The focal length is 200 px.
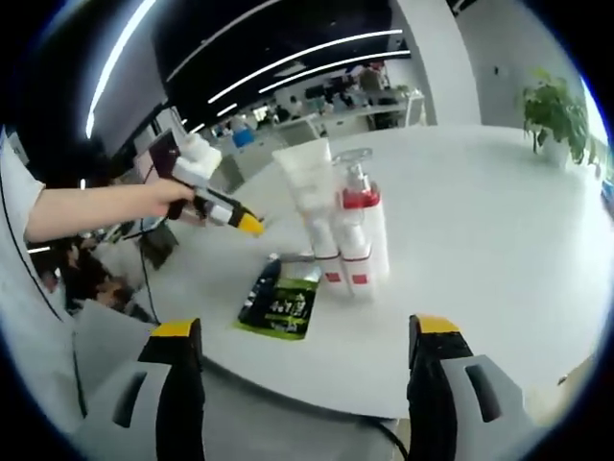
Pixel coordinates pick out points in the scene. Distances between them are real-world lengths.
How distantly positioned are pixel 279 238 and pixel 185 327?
13.42 inches

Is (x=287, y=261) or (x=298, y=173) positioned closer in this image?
(x=298, y=173)

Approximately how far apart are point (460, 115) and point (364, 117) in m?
1.358

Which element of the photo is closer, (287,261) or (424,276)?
(424,276)

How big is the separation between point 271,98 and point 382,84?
7.715 ft

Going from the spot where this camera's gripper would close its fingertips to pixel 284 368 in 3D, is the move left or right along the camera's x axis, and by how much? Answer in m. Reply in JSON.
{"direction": "left", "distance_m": 0.034}

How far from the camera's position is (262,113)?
393.7cm

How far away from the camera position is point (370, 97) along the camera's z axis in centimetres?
278.2

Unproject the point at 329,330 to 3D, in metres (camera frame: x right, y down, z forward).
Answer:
(0.030, 0.118, 0.221)

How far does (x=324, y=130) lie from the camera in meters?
2.281

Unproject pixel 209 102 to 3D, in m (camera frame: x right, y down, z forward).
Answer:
(-2.137, -2.933, 3.582)

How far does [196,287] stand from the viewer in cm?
38.2

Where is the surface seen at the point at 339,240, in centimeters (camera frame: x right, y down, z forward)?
(3.3, 0.8, 19.1)

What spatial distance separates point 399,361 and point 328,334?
9.0cm

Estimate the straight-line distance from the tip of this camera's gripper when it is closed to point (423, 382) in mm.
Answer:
87

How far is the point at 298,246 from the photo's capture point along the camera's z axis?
38.0 centimetres

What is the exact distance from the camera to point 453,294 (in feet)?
0.622

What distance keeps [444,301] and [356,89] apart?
4145 mm

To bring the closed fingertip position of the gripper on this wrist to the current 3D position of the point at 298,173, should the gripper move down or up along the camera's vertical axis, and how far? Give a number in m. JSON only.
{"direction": "up", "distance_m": 0.115}

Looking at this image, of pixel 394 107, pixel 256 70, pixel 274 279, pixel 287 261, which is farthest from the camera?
pixel 256 70

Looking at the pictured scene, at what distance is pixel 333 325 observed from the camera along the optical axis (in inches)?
8.88

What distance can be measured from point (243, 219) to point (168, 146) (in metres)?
0.570

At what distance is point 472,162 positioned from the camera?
0.408m

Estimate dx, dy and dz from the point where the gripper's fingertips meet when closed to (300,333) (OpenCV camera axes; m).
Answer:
(-0.015, 0.070, 0.101)

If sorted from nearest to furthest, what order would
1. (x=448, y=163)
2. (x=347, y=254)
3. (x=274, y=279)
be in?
(x=347, y=254) < (x=274, y=279) < (x=448, y=163)

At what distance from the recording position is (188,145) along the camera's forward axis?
250 millimetres
